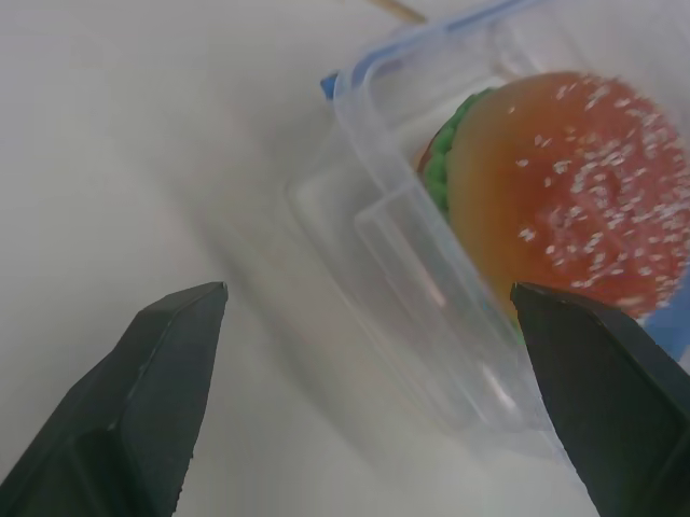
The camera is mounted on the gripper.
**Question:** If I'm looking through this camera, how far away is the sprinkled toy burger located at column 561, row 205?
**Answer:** 12.5 centimetres

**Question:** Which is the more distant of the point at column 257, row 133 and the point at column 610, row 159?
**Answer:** the point at column 257, row 133

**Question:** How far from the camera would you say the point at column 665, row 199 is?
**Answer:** 13.3 centimetres

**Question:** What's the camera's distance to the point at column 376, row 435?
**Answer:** 14.8 centimetres

